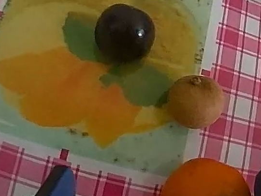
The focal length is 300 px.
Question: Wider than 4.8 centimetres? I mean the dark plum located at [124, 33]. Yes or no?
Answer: No.

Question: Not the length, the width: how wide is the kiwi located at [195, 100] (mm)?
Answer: 26 millimetres.

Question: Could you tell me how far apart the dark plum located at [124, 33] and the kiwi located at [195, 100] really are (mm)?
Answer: 43 millimetres.

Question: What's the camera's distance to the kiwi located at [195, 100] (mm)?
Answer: 130 millimetres.

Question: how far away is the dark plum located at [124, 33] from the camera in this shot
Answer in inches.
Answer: 5.1 inches.

